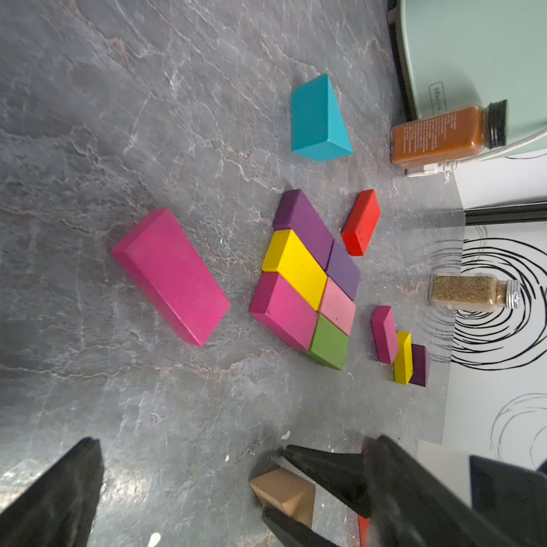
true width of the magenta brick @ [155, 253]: 3cm
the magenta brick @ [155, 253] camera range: 13cm
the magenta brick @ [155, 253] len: 6cm
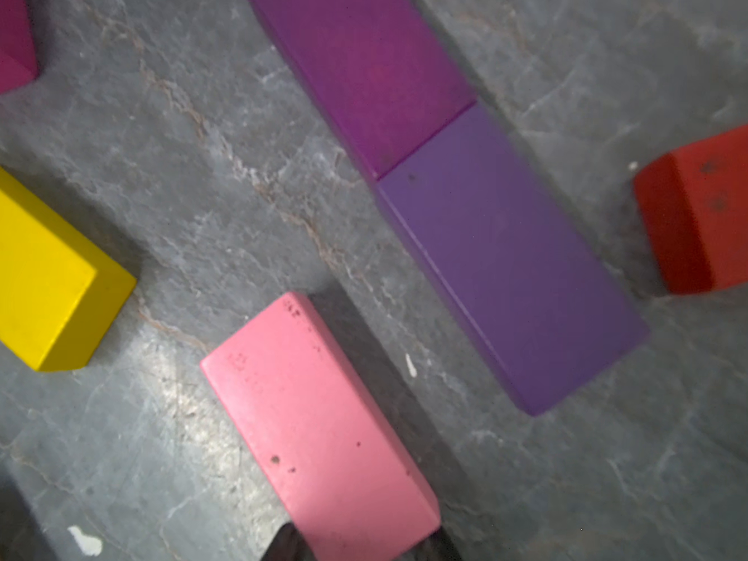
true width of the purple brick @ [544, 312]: 3cm
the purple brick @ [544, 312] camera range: 8cm
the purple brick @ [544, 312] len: 6cm
